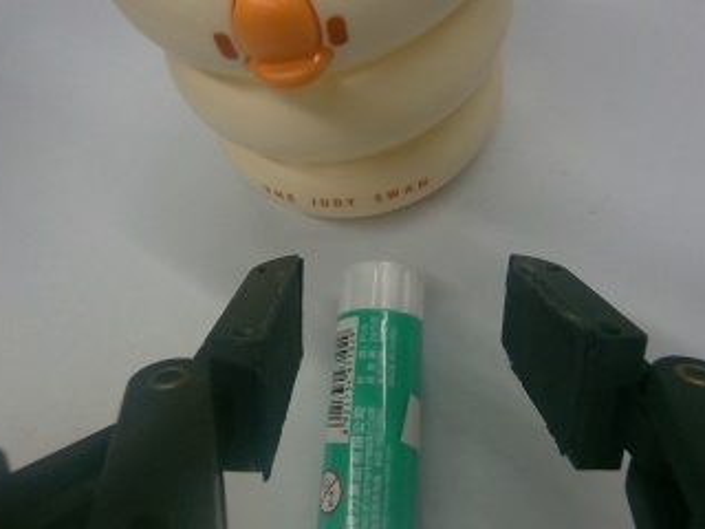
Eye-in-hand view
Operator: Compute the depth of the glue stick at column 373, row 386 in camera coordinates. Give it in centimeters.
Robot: 12.2
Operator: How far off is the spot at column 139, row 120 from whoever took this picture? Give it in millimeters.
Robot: 212
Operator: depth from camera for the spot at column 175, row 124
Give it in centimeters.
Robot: 20.7
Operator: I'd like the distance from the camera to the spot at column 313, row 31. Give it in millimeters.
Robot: 89
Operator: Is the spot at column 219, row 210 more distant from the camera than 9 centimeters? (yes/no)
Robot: yes
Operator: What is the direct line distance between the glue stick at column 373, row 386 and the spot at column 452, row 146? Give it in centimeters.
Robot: 7.4
